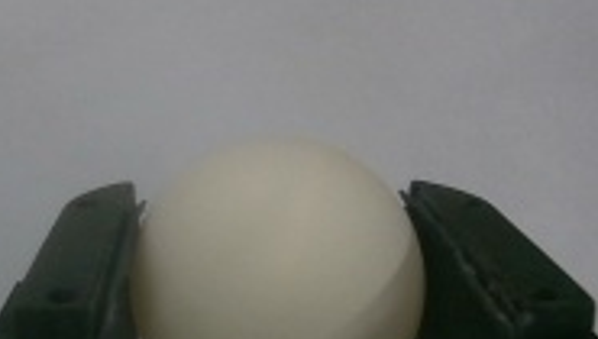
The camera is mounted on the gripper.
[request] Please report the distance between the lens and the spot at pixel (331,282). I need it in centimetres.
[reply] About 7.1 cm
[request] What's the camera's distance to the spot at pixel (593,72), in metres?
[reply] About 0.280 m
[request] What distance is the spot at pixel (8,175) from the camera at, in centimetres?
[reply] About 17.5 cm
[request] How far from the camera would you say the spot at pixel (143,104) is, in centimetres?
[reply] About 20.3 cm
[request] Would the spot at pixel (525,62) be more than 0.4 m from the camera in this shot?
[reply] No
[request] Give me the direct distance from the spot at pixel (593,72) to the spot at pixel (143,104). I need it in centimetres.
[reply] About 17.3 cm
